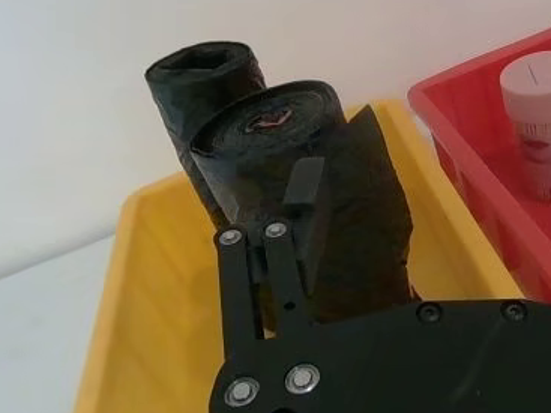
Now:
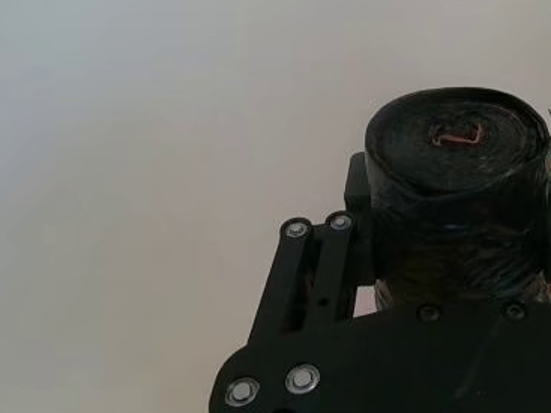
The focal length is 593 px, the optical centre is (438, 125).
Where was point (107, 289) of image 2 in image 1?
[230, 0]
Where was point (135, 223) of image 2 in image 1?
out of view
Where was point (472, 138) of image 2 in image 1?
moved
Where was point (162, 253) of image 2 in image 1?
out of view
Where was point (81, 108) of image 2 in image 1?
out of view
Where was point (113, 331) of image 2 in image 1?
[238, 38]
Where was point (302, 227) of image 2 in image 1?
on the gripper
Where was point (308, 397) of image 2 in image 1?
on the gripper
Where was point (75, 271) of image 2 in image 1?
out of view
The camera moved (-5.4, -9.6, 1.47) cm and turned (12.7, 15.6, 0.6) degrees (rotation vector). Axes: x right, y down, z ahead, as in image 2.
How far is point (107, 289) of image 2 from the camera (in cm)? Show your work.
Match in image 1: (230, 0)
Lens distortion: small
With the camera's turn undone = (230, 0) rotated by (-12.7, -15.6, -0.6) degrees = (31, 129)
Shift in y = 129 - 289 = -160 px
Pixels from centre = 129 - 125 = 4 px
Depth = (focal length * move down - pixels from centre * move ahead) / shift = (593 * (-9.6) - 4 * 1.47) / (-160) = (-5692.8 - 5.88) / (-160) = -5698.68 / (-160) = 35.6 cm
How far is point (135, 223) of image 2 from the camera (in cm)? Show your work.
Match in image 1: out of view, so can't triangulate
Estimated depth ~ 35.1 cm
